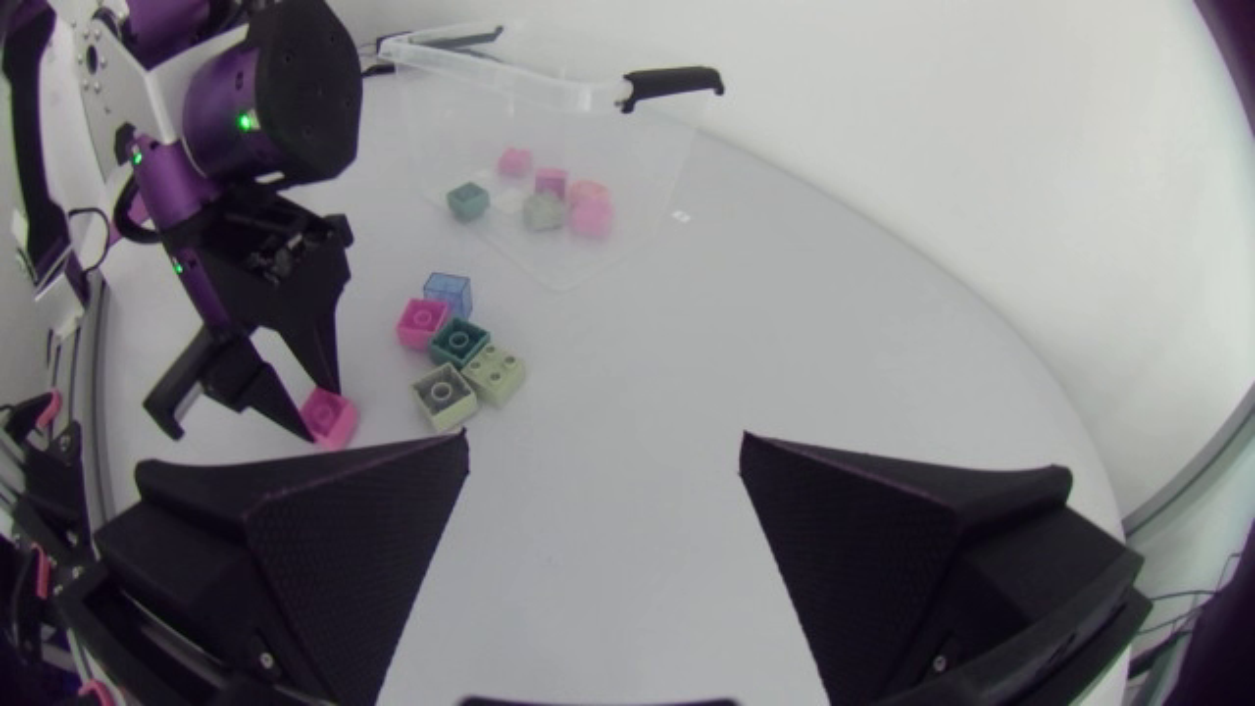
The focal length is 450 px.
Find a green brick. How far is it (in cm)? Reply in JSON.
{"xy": [495, 371], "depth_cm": 27.4}
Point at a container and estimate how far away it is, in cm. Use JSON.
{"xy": [552, 110], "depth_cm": 22.5}
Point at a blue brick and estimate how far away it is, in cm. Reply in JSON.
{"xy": [446, 287], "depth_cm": 30.8}
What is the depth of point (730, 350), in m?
0.343
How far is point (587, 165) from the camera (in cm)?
28.1
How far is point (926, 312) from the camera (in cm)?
42.5
